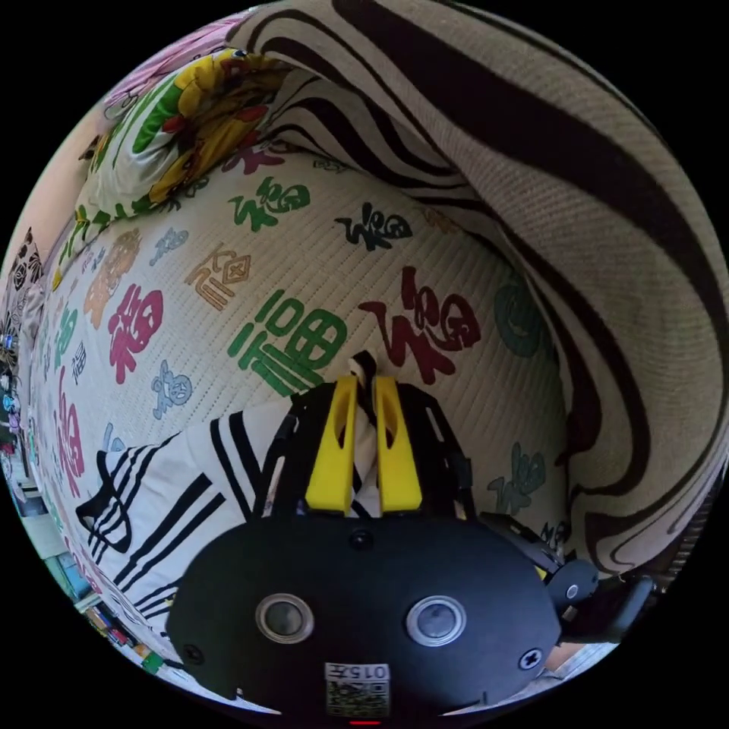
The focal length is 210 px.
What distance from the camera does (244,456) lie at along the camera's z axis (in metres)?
0.18

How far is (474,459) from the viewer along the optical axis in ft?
0.69

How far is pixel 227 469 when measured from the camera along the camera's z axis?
0.575 feet

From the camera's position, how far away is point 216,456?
175mm

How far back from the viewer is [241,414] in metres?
0.19

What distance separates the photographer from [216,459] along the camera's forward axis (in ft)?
0.57

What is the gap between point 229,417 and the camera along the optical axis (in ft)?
0.62

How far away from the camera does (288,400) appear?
0.20 metres
